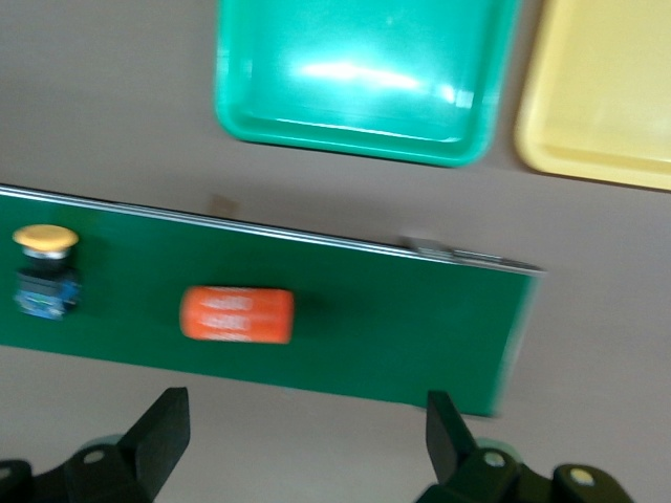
Sliding the orange cylinder @ column 217, row 313 toward the yellow button @ column 43, row 238? Push it left or right, as the camera sees it?
Left.

If the image were cropped to keep only x < width / 2, would the orange cylinder @ column 217, row 313 be cut out?
No.

